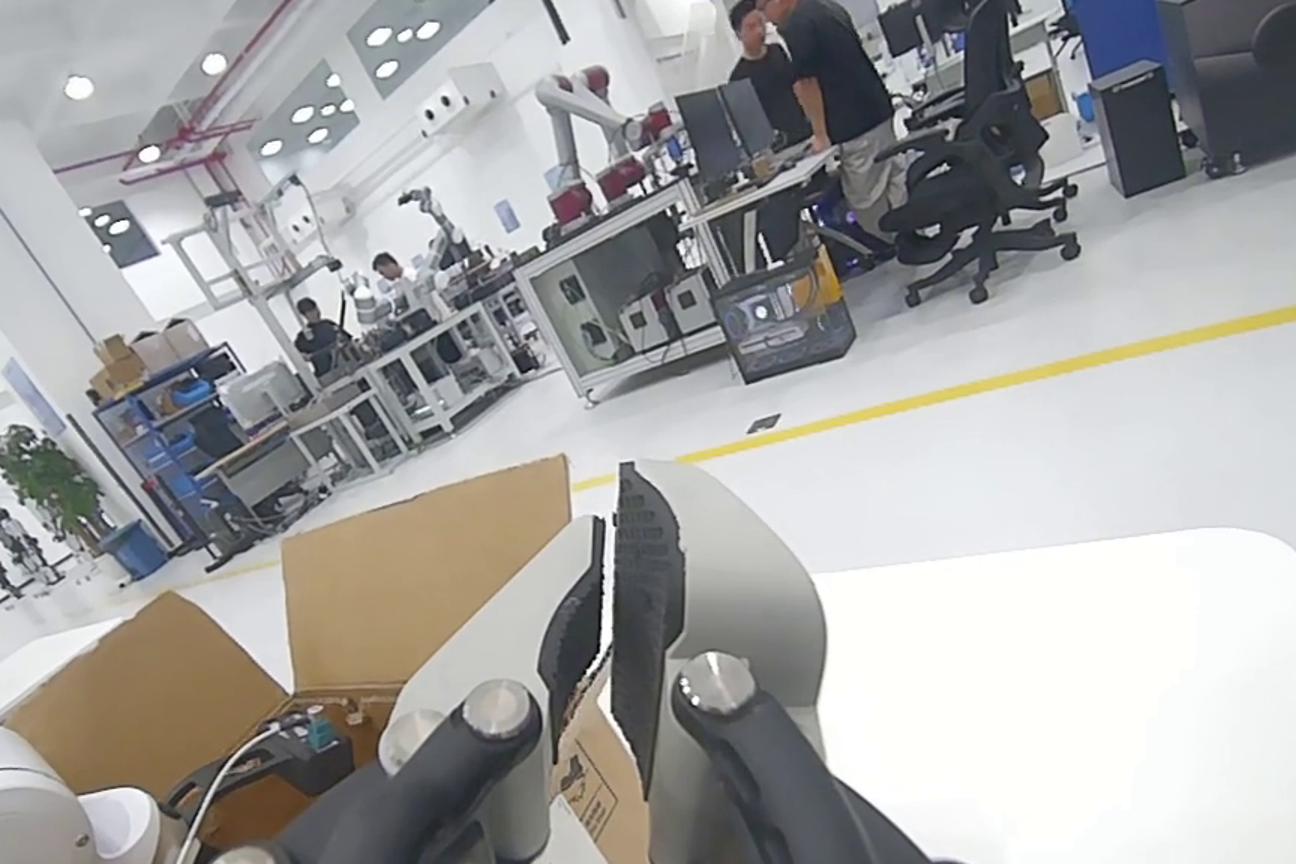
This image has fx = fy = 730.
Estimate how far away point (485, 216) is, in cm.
582.1
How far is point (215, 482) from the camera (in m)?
4.59
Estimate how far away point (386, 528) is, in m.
0.45
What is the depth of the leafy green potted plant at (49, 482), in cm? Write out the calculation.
True size ~ 85.4 cm
Edge pixels: (0, 435), (104, 535)
Apparent size = sqrt((104 - 0)**2 + (535 - 435)**2) = 144 px
Distance = focal length * true size / apparent size = 730 * 85.4 / 144 = 432.9 cm
